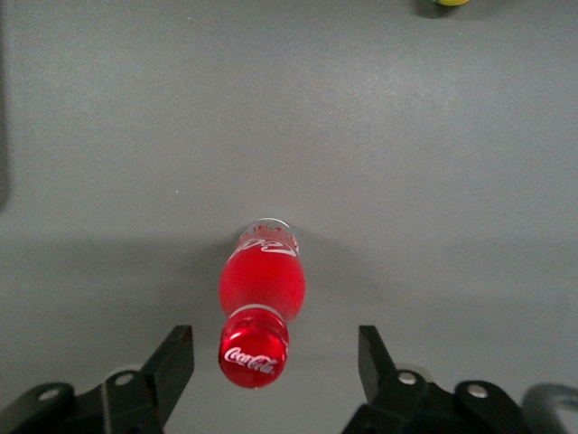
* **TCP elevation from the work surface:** 0.16m
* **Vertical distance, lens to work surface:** 0.31m
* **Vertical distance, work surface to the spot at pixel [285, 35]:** 0.00m
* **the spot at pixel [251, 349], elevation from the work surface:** 0.18m
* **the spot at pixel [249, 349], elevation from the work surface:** 0.18m
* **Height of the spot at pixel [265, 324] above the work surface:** 0.18m
